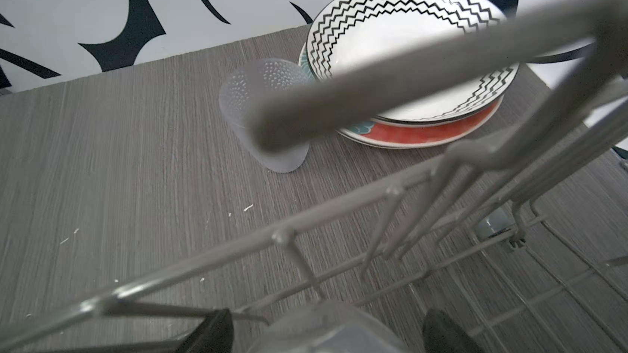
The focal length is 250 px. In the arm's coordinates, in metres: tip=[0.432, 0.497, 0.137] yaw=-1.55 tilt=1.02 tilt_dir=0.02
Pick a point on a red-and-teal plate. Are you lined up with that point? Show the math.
Red-and-teal plate: pixel (414, 133)
Spot straight below the gripper: (334, 335)
Error right in the image ≈ 0.065 m
Error up in the image ≈ 0.130 m
Image right, in the arm's axes = (cos(yaw), sin(yaw)) = (cos(-1.55), sin(-1.55)) = (0.021, -1.000)
Image up, in the arm's axes = (-sin(yaw), cos(yaw)) = (1.000, 0.021)
Move = error right · image right + error up · image up = 0.065 · (0.021, -1.000) + 0.130 · (1.000, 0.021) = (0.131, -0.062) m
New position = tip + move = (0.432, 0.497) + (0.131, -0.062) = (0.563, 0.435) m
Distance to move = √(0.131² + (-0.062)²) = 0.145 m
Lined up (within 0.02 m)? 0.145 ≥ 0.02, so no
